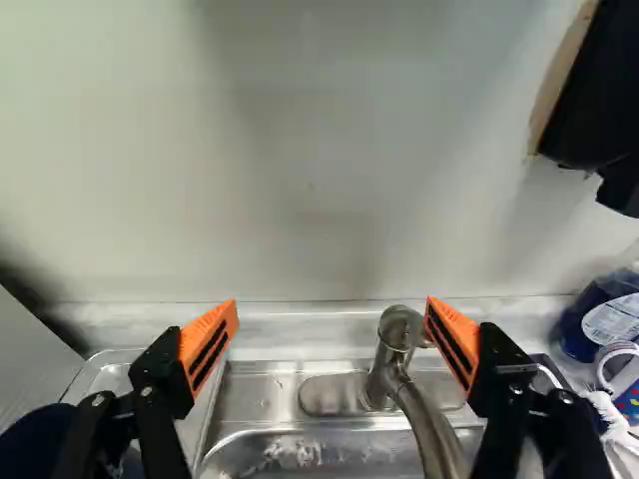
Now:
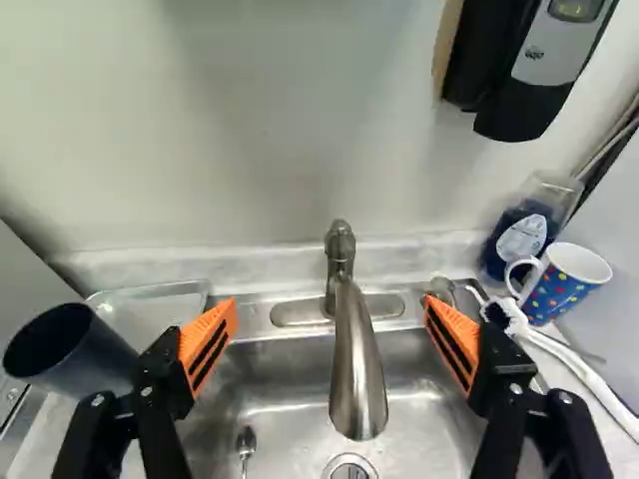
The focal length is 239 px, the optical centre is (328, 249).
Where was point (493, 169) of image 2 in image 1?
[584, 231]
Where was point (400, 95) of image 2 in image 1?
[488, 147]
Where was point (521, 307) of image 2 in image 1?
[615, 404]
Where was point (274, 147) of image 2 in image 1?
[323, 201]
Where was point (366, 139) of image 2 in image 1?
[437, 195]
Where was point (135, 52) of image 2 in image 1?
[168, 90]
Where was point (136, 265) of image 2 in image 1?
[147, 324]
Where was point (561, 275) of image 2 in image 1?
out of view
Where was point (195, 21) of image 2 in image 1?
[246, 56]
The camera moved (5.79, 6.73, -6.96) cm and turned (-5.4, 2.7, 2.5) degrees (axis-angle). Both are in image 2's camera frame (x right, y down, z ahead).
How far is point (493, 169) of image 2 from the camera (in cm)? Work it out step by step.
Match in image 1: (584, 231)
Lens distortion: too large to triangulate
Depth ≈ 41.2 cm
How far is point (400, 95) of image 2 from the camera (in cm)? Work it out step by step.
Match in image 1: (488, 147)
Lens distortion: small
Corrected for the turn = (488, 147) rotated by (5.4, -2.7, -2.5) degrees = (474, 116)
Shift in x = 474 - 400 = 74 px
Pixels from centre = 474 - 328 = 146 px
Depth = (focal length × move right - pixels from centre × move ahead) / shift = (239 × 5.79 - 146 × (-6.96)) / 74 = (1383.81 - (-1016.16)) / 74 = 2399.97 / 74 = 32.4 cm
